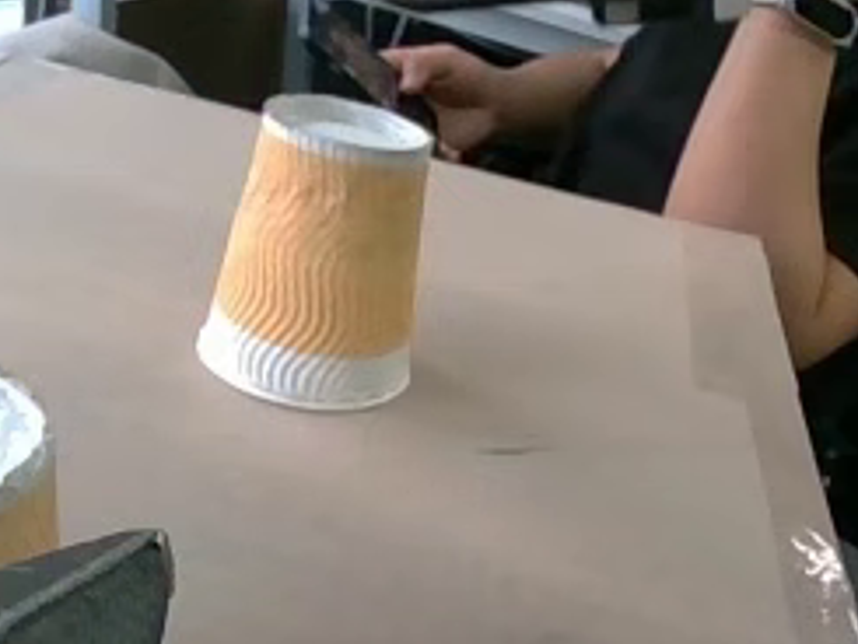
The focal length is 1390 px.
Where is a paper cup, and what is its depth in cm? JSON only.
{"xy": [306, 327], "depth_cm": 42.5}
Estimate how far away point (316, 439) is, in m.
0.421
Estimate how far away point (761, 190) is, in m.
0.817
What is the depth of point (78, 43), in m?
0.761
